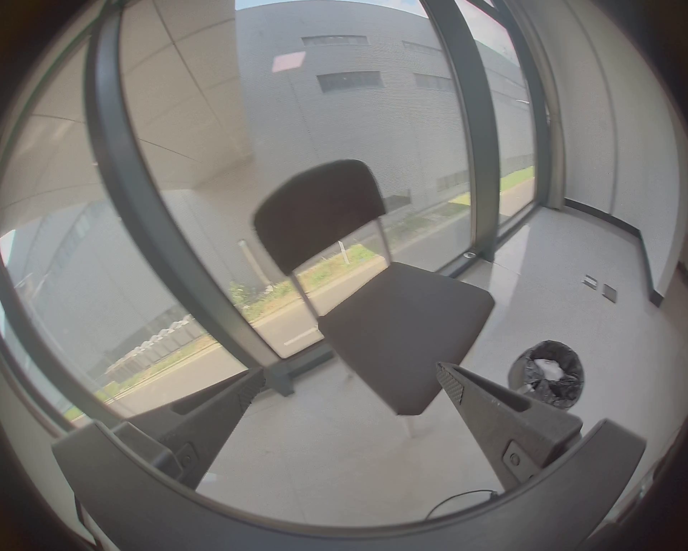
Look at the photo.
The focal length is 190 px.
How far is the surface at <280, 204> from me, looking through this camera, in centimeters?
40.2 centimeters

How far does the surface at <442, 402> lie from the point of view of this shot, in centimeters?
57.9 centimeters

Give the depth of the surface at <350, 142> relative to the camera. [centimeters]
60.3 centimeters

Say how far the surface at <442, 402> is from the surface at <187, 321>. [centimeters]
111.7 centimeters

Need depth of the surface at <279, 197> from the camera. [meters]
0.399 meters

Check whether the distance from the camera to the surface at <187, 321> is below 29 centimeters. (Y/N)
N

